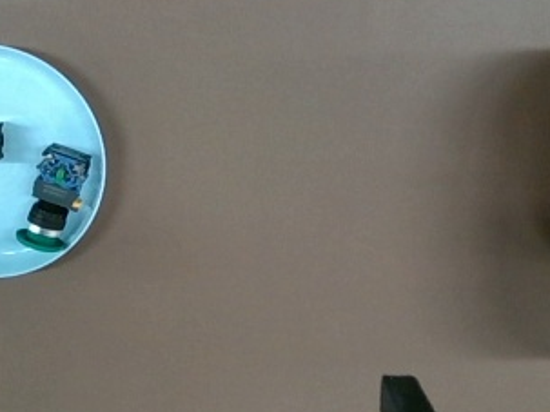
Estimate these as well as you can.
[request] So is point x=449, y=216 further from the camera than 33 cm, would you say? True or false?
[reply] true
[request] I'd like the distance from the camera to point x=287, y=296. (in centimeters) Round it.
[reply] 59 cm
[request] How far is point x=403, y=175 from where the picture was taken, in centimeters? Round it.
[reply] 57 cm
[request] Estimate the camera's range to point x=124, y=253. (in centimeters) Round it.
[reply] 57 cm
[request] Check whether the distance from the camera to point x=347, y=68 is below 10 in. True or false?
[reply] false
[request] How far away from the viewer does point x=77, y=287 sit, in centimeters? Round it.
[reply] 58 cm
